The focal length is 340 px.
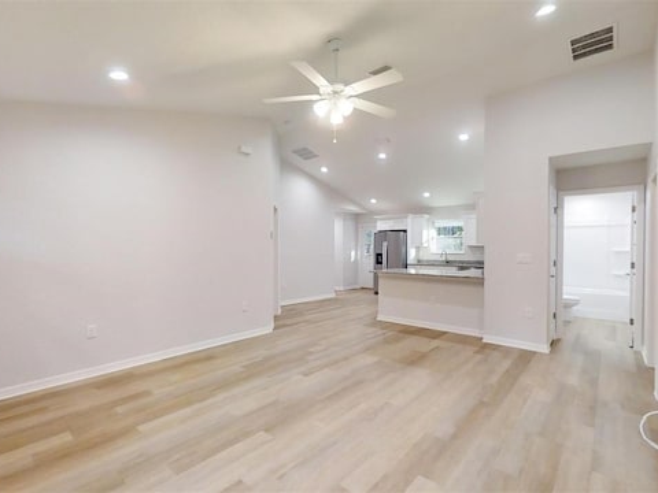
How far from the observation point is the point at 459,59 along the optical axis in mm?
3451

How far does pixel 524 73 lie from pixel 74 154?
15.8ft

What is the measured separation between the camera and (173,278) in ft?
13.4

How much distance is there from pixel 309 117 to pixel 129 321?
366 cm

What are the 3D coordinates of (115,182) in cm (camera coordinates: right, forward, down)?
(-228, 365, -68)

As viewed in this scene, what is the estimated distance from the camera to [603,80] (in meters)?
3.59

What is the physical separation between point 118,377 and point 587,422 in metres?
4.13

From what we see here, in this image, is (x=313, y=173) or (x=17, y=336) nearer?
(x=17, y=336)

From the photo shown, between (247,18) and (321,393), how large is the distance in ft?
9.96

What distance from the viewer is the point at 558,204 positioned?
185 inches

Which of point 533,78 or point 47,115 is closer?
point 47,115

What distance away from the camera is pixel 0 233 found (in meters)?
3.00

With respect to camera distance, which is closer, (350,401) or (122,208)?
(350,401)

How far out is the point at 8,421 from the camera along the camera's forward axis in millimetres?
2610

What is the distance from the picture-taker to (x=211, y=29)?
2.51 meters

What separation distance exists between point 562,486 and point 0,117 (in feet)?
16.2

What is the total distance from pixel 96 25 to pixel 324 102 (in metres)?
1.70

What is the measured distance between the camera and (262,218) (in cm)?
502

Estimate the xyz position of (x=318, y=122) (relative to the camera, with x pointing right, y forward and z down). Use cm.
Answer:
(-16, 545, -199)

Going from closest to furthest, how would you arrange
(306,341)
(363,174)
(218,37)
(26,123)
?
(218,37), (26,123), (306,341), (363,174)

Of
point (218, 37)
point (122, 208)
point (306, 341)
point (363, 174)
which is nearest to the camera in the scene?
point (218, 37)

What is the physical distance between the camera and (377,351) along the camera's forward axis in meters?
4.17

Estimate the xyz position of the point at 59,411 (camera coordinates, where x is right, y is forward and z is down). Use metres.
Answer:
(-2.16, 2.74, 1.33)
